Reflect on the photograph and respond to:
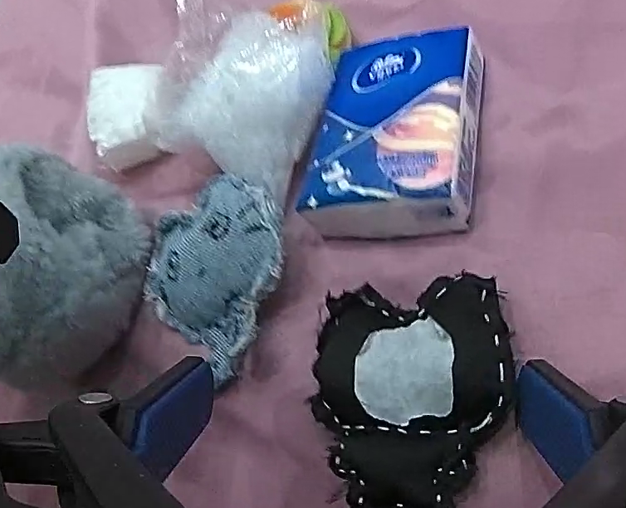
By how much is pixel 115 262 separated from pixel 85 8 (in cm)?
22.9

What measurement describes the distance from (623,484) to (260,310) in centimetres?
15.0

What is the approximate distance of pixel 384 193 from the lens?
7.07 inches

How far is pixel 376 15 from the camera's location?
24.8 cm

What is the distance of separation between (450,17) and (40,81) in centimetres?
26.4

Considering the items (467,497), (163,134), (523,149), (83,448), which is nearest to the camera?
(83,448)

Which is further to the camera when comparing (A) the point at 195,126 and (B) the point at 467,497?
(A) the point at 195,126

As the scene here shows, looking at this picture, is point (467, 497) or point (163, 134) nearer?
point (467, 497)

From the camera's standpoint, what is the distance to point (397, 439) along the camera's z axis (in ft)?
0.492

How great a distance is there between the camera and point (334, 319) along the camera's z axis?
17.4cm

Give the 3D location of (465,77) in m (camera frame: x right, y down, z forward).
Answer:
(0.048, -0.056, 0.189)

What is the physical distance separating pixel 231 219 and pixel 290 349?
0.149ft

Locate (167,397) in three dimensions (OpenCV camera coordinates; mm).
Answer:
(-29, 28, 117)

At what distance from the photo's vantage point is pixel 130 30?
0.331 metres

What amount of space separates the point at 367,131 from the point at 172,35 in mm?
168

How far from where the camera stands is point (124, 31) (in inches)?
13.15

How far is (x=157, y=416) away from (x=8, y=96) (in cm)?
34.3

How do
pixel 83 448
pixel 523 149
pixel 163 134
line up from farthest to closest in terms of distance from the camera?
pixel 163 134 → pixel 523 149 → pixel 83 448

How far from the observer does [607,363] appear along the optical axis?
0.147 metres

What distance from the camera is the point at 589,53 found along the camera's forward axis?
19.2 cm

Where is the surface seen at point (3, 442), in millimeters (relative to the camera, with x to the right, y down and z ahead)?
(-49, 30, 86)

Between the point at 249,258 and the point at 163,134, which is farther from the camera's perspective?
the point at 163,134

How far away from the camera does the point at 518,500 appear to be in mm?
143
